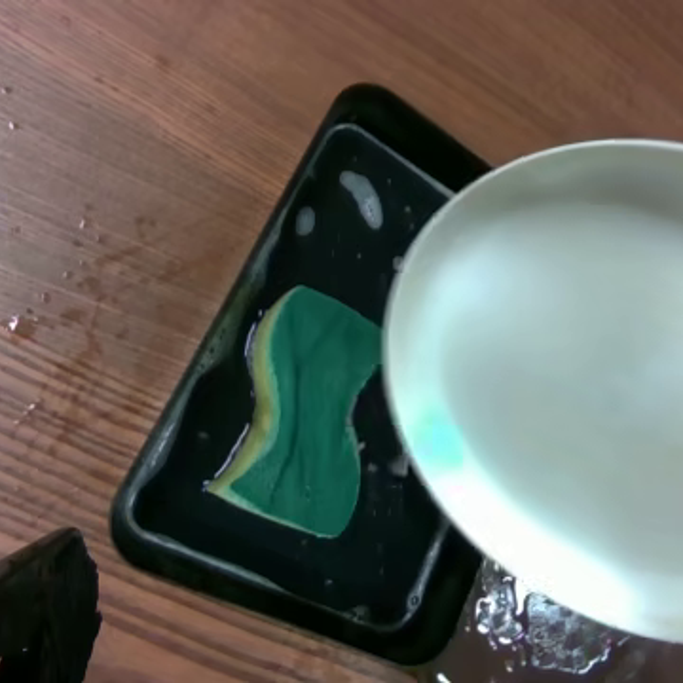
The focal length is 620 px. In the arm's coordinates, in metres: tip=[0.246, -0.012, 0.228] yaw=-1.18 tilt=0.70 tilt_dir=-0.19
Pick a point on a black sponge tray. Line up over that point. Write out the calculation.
Black sponge tray: pixel (166, 503)
Spot straight below the gripper: (201, 457)
Gap right in the image ≈ -0.016 m
Gap up in the image ≈ -0.023 m
Image right, in the arm's axes = (cos(yaw), sin(yaw)) = (cos(-1.18), sin(-1.18)) = (0.381, -0.925)
Image up, in the arm's axes = (-sin(yaw), cos(yaw)) = (0.925, 0.381)
Move = gap right × image right + gap up × image up = -0.016 × (0.381, -0.925) + (-0.023) × (0.925, 0.381) = (-0.027, 0.006) m
Target = tip + move = (0.246, -0.012) + (-0.027, 0.006) = (0.219, -0.006) m
Distance to move = √((-0.027)² + 0.006²) = 0.028 m
Already lined up (within 0.02 m)? 0.028 ≥ 0.02, so no
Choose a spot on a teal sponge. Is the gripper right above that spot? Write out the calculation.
Teal sponge: pixel (302, 410)
Spot straight below the gripper: (201, 457)
Gap right in the image ≈ 0.047 m
Gap up in the image ≈ 0.024 m
Image right, in the arm's axes = (cos(yaw), sin(yaw)) = (cos(-1.18), sin(-1.18)) = (0.381, -0.925)
Image up, in the arm's axes = (-sin(yaw), cos(yaw)) = (0.925, 0.381)
Move = gap right × image right + gap up × image up = 0.047 × (0.381, -0.925) + 0.024 × (0.925, 0.381) = (0.040, -0.034) m
Target = tip + move = (0.246, -0.012) + (0.040, -0.034) = (0.286, -0.046) m
Distance to move = √(0.040² + (-0.034)²) = 0.052 m
Lined up (within 0.02 m)? 0.052 ≥ 0.02, so no
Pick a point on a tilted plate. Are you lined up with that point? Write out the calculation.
Tilted plate: pixel (668, 380)
Spot straight below the gripper: (201, 457)
Gap right in the image ≈ 0.130 m
Gap up in the image ≈ 0.034 m
Image right, in the arm's axes = (cos(yaw), sin(yaw)) = (cos(-1.18), sin(-1.18)) = (0.381, -0.925)
Image up, in the arm's axes = (-sin(yaw), cos(yaw)) = (0.925, 0.381)
Move = gap right × image right + gap up × image up = 0.130 × (0.381, -0.925) + 0.034 × (0.925, 0.381) = (0.081, -0.107) m
Target = tip + move = (0.246, -0.012) + (0.081, -0.107) = (0.327, -0.119) m
Distance to move = √(0.081² + (-0.107)²) = 0.134 m
Lined up (within 0.02 m)? 0.134 ≥ 0.02, so no
